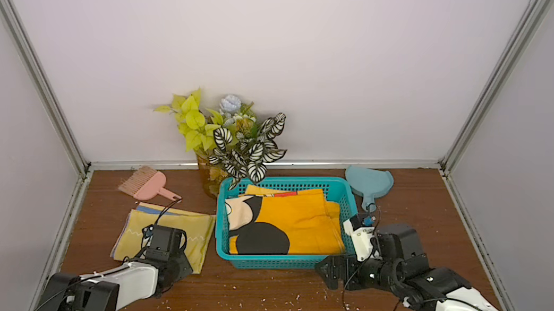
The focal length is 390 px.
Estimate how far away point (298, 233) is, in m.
0.999
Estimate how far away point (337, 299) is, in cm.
94.4
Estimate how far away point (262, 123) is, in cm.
97.2
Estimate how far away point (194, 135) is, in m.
0.942
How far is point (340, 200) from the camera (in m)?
1.060
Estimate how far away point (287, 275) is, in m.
0.984
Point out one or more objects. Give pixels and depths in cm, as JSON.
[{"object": "artificial potted plant", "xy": [236, 140], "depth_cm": 93.2}]
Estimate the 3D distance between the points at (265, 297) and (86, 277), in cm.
51.1
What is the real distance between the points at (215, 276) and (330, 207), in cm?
36.1
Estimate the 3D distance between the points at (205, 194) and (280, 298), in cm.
39.6
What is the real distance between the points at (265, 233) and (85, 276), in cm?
54.1
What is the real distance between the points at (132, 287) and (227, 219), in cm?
43.2
